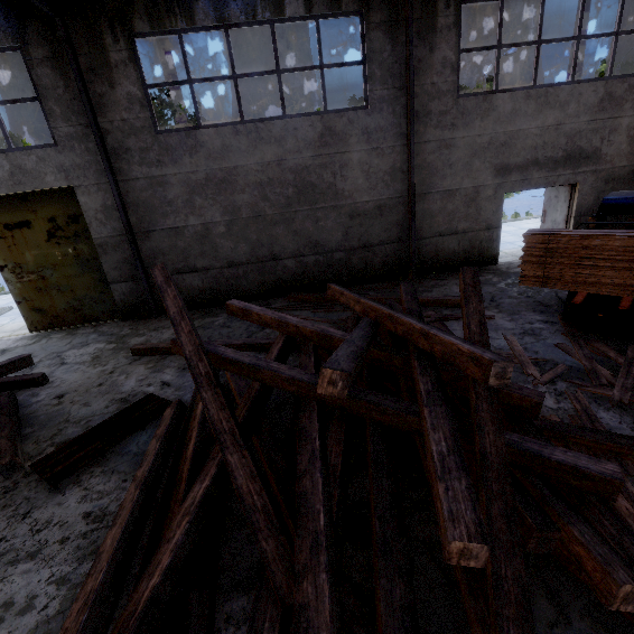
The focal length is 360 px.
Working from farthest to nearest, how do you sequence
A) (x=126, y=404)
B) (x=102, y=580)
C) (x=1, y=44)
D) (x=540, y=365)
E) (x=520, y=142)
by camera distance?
(x=520, y=142), (x=1, y=44), (x=126, y=404), (x=540, y=365), (x=102, y=580)

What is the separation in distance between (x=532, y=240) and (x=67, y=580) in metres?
7.98

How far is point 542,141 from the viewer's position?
10506 millimetres

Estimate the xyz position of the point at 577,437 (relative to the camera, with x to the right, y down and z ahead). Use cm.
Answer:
(314, 146, 425)

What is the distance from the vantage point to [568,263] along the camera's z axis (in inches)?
239

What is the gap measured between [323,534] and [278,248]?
900cm

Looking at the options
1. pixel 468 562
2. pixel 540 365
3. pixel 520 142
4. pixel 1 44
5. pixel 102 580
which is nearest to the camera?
pixel 468 562

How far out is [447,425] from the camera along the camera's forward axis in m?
3.18

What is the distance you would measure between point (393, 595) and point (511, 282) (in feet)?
31.1

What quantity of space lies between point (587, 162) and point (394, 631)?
13.3m

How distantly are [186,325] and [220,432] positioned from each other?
1.85 meters

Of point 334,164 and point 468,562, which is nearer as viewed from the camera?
point 468,562

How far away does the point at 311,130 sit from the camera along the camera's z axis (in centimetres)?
974

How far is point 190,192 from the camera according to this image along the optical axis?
32.6 feet

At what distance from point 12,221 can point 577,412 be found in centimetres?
1349

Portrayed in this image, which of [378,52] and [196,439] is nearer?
[196,439]

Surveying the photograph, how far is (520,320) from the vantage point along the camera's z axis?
25.5ft

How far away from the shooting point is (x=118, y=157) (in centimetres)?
946

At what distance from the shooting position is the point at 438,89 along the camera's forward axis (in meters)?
9.73

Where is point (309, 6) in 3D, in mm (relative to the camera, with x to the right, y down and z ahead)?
(-171, -7374, 8795)

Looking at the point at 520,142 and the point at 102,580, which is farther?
the point at 520,142

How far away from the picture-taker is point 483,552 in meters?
2.19

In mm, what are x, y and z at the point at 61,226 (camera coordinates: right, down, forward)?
(-7099, -2484, 10087)
